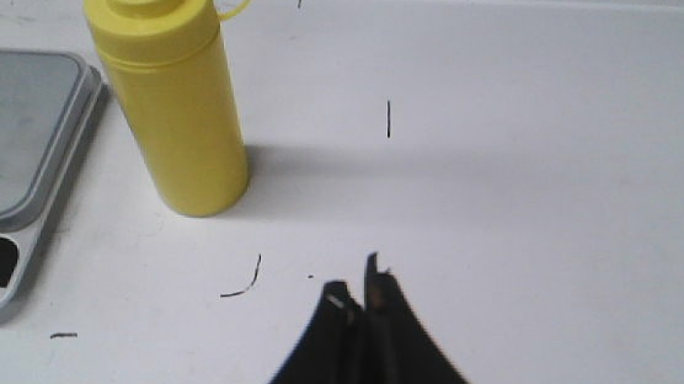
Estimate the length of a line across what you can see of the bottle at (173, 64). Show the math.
Actual size ≈ 5.8 cm
Opposite edges: (112, 84), (223, 49)
Apparent size = √((223 - 112)² + (84 - 49)²) = 116 px
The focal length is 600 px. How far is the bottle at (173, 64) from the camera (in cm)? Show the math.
Distance from the camera = focal length × actual size / apparent size = 600 × 5.8 / 116 = 30.0 cm
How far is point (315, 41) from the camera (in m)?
0.513
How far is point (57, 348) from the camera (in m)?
0.353
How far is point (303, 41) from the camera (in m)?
0.513
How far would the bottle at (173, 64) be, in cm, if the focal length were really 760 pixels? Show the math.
Distance from the camera = focal length × actual size / apparent size = 760 × 5.8 / 116 = 38.0 cm
